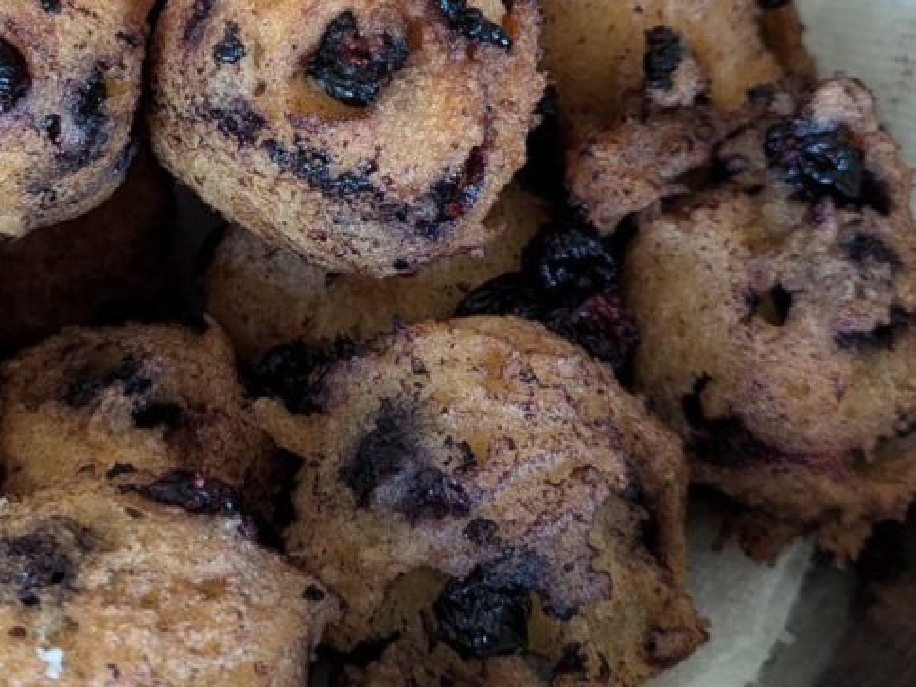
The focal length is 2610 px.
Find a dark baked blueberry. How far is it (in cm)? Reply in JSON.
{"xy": [404, 472], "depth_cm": 25.3}
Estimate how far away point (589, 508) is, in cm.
25.0
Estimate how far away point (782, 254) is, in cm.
26.1
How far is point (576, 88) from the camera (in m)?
0.28
